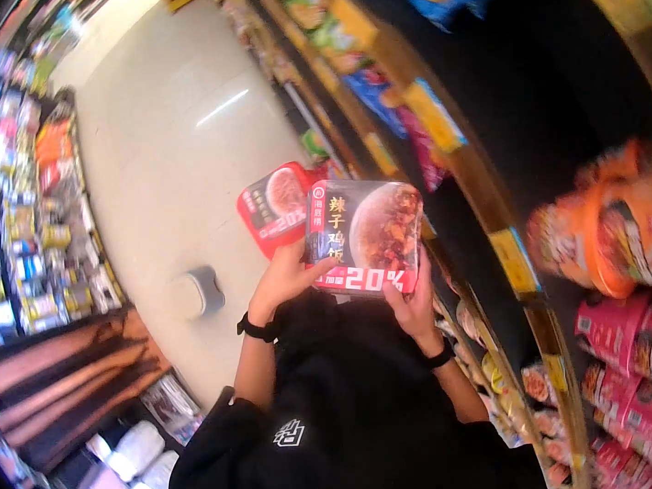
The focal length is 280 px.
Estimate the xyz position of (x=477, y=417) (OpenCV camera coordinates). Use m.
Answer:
(0.237, 0.290, 0.350)

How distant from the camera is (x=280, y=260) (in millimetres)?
405

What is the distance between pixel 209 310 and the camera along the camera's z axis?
1.379 m

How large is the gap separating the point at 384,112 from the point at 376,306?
0.372 meters

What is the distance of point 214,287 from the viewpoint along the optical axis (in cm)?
141.5

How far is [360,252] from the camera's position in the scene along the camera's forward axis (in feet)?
1.356

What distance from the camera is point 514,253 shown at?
0.897ft

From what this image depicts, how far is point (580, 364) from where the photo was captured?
27.2cm

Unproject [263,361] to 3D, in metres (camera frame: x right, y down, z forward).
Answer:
(-0.101, 0.180, 0.406)

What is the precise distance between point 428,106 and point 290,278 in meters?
0.289

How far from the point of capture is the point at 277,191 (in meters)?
0.797

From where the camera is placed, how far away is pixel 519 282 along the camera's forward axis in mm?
284

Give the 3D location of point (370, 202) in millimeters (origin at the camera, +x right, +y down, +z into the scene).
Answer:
(65, -61, 402)

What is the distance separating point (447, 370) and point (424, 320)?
3.94 inches

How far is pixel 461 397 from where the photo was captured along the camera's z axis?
365 millimetres

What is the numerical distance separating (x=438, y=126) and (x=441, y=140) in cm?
1.8

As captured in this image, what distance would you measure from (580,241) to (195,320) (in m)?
1.558

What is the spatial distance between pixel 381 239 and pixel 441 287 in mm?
468
